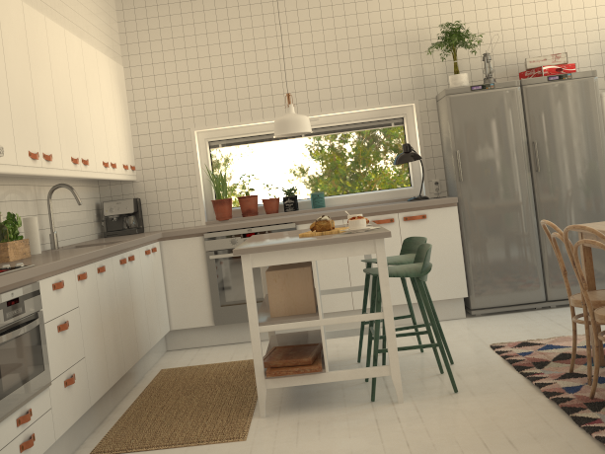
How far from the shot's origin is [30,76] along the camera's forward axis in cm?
467

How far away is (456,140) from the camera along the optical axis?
6703 millimetres

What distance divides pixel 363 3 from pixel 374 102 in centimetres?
82

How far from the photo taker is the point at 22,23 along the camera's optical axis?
182 inches

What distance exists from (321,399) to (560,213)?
9.54 ft

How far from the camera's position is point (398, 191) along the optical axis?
7.38 m

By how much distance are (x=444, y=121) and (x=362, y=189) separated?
943 millimetres

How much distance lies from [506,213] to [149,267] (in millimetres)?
2716

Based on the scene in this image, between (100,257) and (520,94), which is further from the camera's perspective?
(520,94)

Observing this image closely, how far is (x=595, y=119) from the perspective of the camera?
6.68 meters

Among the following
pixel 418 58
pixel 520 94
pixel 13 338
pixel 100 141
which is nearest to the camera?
pixel 13 338

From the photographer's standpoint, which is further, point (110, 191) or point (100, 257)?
point (110, 191)

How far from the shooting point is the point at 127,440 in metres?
4.27

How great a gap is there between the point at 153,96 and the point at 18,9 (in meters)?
2.66

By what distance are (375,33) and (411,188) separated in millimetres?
1320

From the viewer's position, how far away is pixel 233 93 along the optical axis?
7224mm

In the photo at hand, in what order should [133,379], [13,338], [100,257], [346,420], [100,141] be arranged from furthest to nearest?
[100,141], [133,379], [100,257], [346,420], [13,338]

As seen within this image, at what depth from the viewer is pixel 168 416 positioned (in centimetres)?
467

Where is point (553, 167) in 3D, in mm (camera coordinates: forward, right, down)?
(6700, 1893, -454)

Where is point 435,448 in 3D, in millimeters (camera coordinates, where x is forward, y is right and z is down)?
(3649, 544, 907)

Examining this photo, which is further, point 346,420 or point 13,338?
point 346,420

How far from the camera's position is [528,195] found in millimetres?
6715

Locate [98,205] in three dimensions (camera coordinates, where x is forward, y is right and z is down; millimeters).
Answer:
(7184, -1693, -176)
